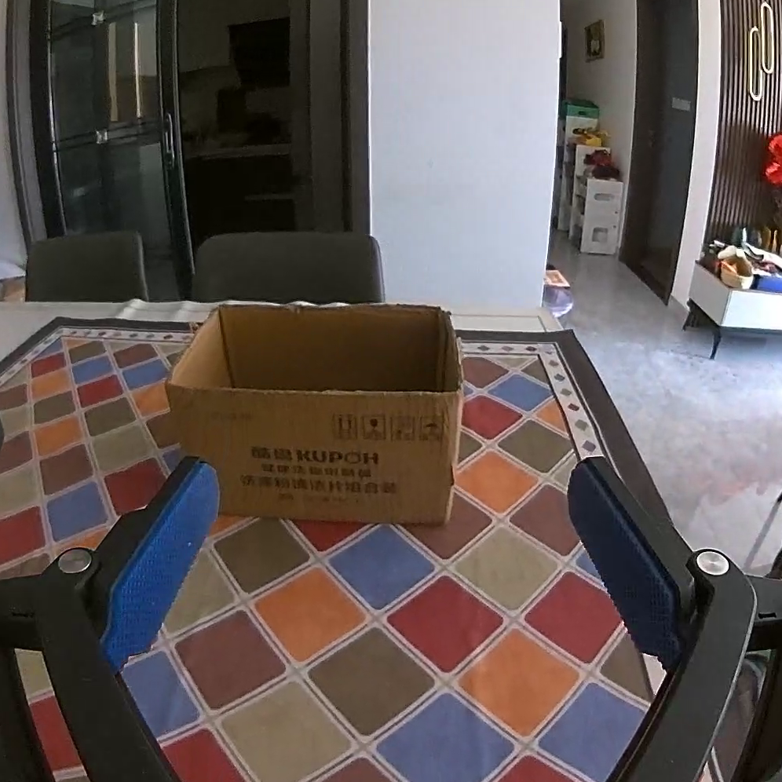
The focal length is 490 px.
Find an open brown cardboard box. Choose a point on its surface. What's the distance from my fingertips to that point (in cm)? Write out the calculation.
Where the fingertips would meet: pixel (398, 455), depth ≈ 12.9 cm
Open brown cardboard box: pixel (324, 442), depth ≈ 36.1 cm
Forward = object depth - fingertip depth = 36.1 - 12.9 = 23.2 cm
Right of the fingertips ≈ -5.4 cm
Down from the fingertips ≈ 5.6 cm
Straight-line distance = sqrt(forward^2 + right^2 + down^2) = sqrt(23.2^2 + (-5.4)^2 + 5.6^2) = 24.5 cm
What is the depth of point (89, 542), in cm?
35.8
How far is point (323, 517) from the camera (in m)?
0.405
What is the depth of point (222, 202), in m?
3.060
